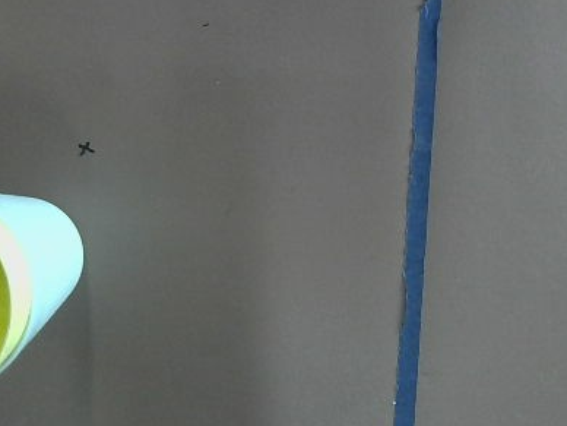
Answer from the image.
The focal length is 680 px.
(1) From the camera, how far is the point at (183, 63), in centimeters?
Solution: 32.9 cm
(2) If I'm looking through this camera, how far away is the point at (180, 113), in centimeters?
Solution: 33.2 cm
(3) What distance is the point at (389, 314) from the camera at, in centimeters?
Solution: 33.8 cm
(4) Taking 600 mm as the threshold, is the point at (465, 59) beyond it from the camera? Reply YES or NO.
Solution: NO
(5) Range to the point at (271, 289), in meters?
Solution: 0.340 m
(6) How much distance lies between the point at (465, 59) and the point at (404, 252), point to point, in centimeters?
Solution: 9.9 cm
